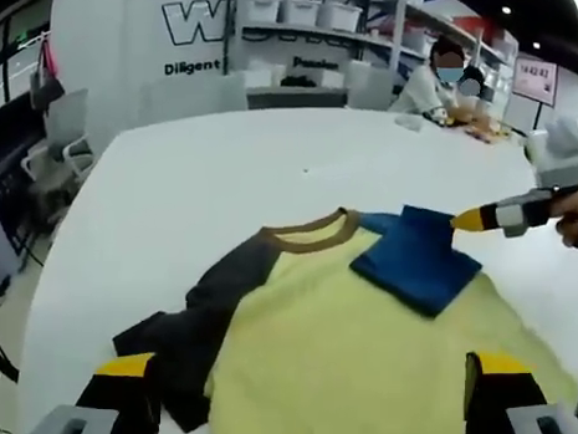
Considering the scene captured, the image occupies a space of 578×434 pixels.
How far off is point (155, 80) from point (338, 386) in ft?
8.640

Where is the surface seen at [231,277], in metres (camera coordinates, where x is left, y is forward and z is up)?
(0.060, 0.264, -0.062)

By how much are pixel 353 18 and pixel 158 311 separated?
96.39 inches

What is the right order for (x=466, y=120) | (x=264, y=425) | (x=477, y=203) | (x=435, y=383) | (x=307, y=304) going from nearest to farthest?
(x=264, y=425), (x=435, y=383), (x=307, y=304), (x=477, y=203), (x=466, y=120)

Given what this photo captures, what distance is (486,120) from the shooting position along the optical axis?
1.213 meters

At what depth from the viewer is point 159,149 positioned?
617mm

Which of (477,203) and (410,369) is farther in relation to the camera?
(477,203)

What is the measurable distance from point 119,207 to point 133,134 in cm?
50.9

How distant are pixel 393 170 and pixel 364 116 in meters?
0.579

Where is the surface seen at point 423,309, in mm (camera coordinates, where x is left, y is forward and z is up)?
(-143, 244, -96)

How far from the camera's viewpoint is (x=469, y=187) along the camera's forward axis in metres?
0.529

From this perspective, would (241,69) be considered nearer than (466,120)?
No

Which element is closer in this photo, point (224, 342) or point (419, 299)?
point (224, 342)

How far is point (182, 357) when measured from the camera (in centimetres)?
16.7

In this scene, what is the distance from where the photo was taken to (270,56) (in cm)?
233.8

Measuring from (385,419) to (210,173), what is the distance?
0.475m

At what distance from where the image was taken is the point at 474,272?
0.903 ft

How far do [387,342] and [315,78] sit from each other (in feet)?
8.403

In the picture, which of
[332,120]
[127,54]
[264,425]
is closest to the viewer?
[264,425]

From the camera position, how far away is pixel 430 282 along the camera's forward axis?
275 millimetres

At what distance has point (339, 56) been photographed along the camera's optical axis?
261.5cm

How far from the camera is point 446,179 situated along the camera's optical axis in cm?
54.8

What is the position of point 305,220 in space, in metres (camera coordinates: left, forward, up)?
(-0.023, 0.374, -0.005)
